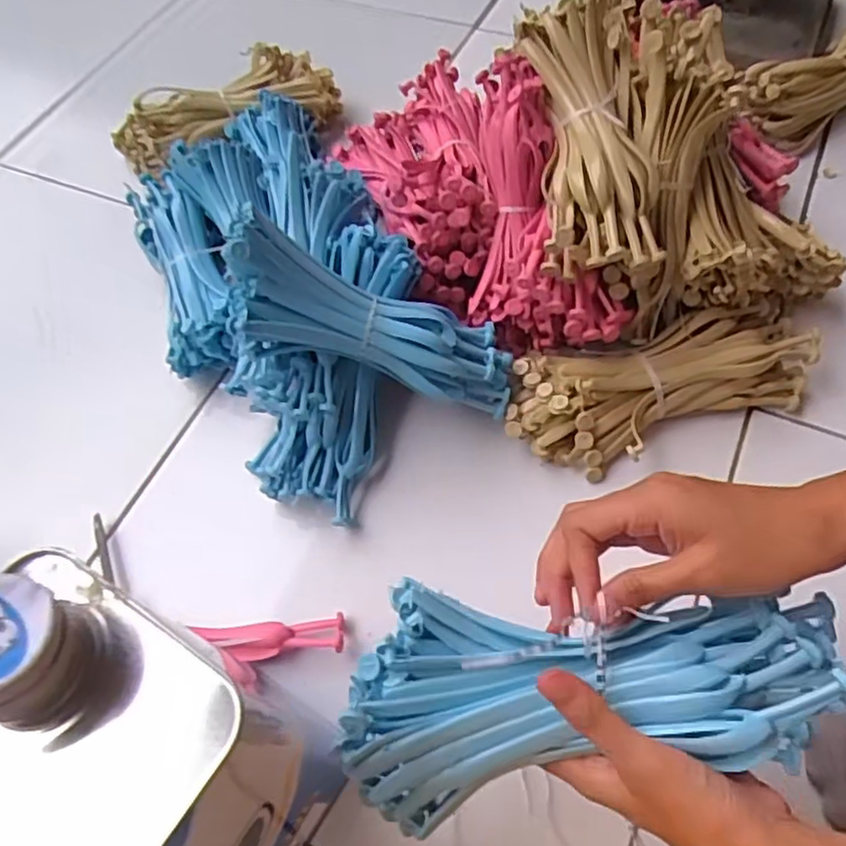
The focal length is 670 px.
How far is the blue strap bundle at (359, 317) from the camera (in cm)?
47.1
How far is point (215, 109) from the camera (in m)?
0.665
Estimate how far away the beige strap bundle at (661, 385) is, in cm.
50.6
